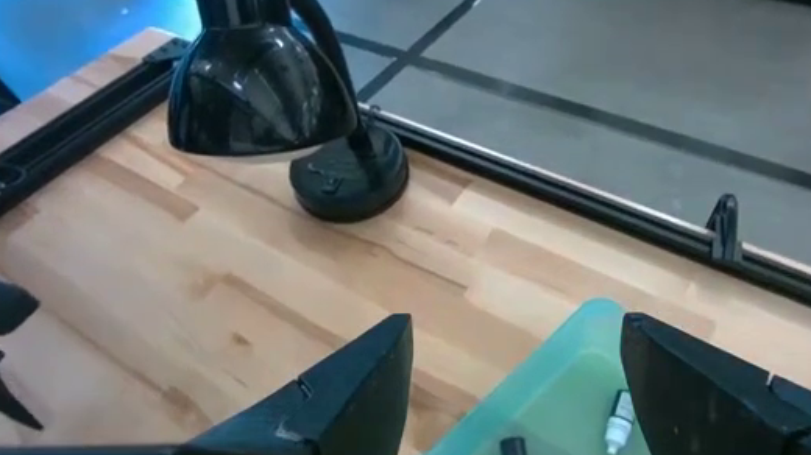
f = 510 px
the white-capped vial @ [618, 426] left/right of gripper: Right.
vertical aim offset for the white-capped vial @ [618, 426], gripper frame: 8 inches down.
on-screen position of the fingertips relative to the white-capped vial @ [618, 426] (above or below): Above.
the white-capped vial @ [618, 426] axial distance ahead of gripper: 8 inches.
